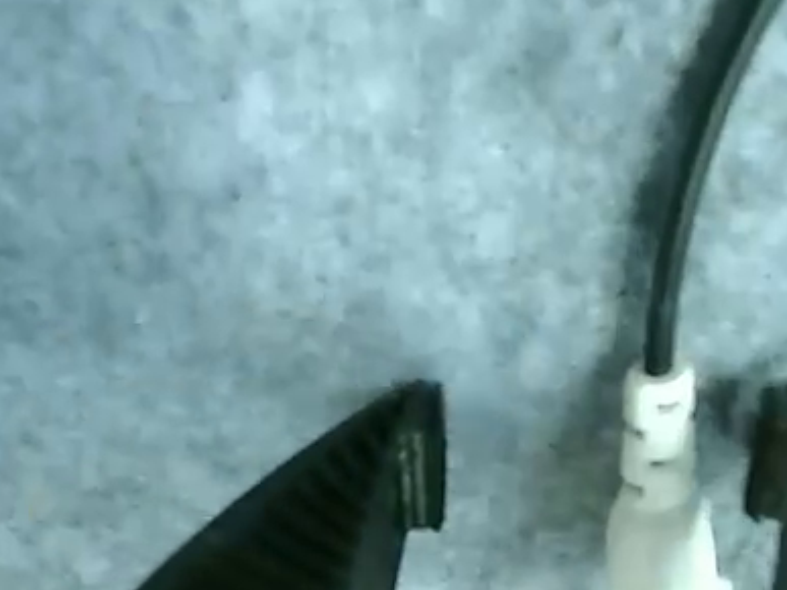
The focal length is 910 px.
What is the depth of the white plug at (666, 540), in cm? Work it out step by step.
Actual span ≈ 1.4 cm
Edges: (606, 533), (715, 547)
Span in pixels = √((715 − 606)² + (547 − 533)²) = 110 px
Distance = focal length × actual span ÷ span in pixels = 910 × 1.4 ÷ 110 = 11.6 cm
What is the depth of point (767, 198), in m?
0.103
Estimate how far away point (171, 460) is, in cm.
13.5
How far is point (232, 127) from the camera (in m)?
0.110
